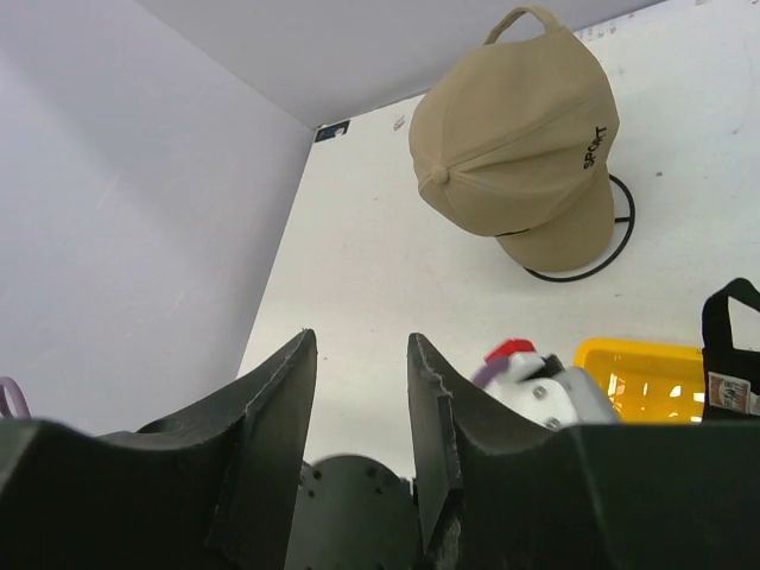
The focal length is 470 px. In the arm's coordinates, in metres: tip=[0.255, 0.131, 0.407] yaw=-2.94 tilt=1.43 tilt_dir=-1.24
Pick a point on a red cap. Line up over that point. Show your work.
Red cap: pixel (515, 344)
Where the gripper would land: (668, 472)
Offset right in the image ≈ 0.011 m, after correcting for the viewing angle (in raw pixels, the point is left of the landing spot)
Offset up in the image ≈ 0.024 m
Image right, in the arm's axes = (cos(yaw), sin(yaw)) = (cos(-2.94), sin(-2.94)) = (-0.980, -0.200)
Image up, in the arm's axes = (-sin(yaw), cos(yaw)) = (0.200, -0.980)
Move = offset right × image right + offset up × image up = 0.011 × (-0.980, -0.200) + 0.024 × (0.200, -0.980) = (-0.006, -0.026) m
Goal = tip + move = (0.255, 0.131) + (-0.006, -0.026) = (0.249, 0.105) m
Length of the move = √((-0.006)² + (-0.026)²) = 0.027 m
Lined up already (within 0.02 m)? 0.027 ≥ 0.02, so no
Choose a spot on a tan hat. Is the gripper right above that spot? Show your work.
Tan hat: pixel (513, 133)
Where the gripper would land: (668, 472)
Offset right in the image ≈ 0.000 m
Offset up in the image ≈ 0.227 m
Image right, in the arm's axes = (cos(yaw), sin(yaw)) = (cos(-2.94), sin(-2.94)) = (-0.980, -0.200)
Image up, in the arm's axes = (-sin(yaw), cos(yaw)) = (0.200, -0.980)
Move = offset right × image right + offset up × image up = 0.000 × (-0.980, -0.200) + 0.227 × (0.200, -0.980) = (0.045, -0.222) m
Goal = tip + move = (0.255, 0.131) + (0.045, -0.222) = (0.300, -0.091) m
Length of the move = √(0.045² + (-0.222)²) = 0.227 m
Lined up (within 0.02 m)? 0.227 ≥ 0.02, so no
